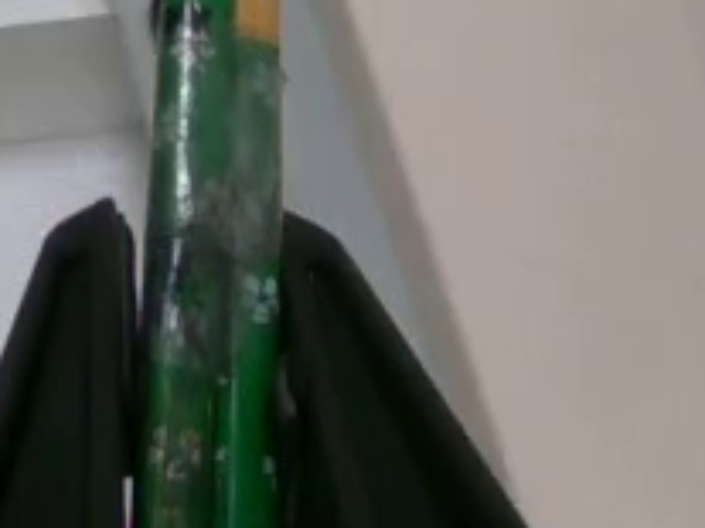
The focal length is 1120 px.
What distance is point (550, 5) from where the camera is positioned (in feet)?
0.979

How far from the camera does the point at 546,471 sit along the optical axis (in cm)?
25.1

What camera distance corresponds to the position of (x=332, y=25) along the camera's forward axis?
28.5 cm

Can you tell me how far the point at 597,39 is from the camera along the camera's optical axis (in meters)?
0.299

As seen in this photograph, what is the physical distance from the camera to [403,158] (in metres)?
0.266

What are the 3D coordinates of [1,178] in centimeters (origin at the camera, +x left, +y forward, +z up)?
(21.8, 66.6, 5.3)

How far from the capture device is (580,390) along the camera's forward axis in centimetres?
26.1

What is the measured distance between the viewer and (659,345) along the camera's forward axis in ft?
0.893

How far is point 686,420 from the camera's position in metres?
0.268

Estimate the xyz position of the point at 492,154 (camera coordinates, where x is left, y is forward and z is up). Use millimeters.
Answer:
(-31, 275, 26)

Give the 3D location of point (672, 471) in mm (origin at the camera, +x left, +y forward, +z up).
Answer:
(-67, 261, -45)

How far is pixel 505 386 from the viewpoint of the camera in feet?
0.835
